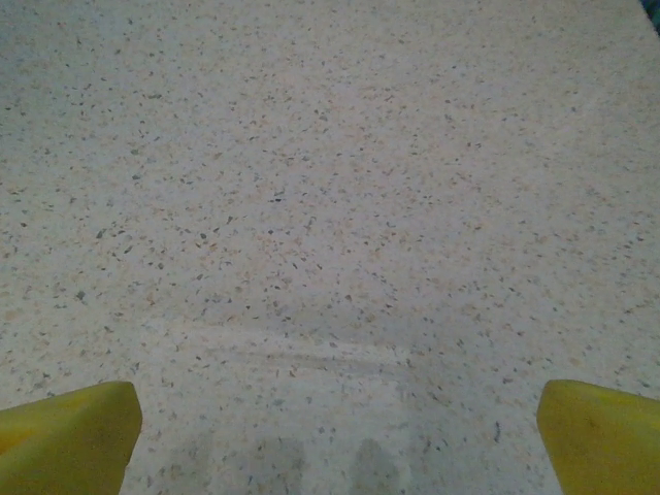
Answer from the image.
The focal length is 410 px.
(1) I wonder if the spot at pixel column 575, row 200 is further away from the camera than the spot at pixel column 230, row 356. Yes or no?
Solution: Yes
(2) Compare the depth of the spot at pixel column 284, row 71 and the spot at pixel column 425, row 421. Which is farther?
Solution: The spot at pixel column 284, row 71
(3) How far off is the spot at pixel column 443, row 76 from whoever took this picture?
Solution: 0.287 m
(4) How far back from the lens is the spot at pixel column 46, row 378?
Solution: 0.158 m
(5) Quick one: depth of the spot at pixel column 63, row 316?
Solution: 0.170 m
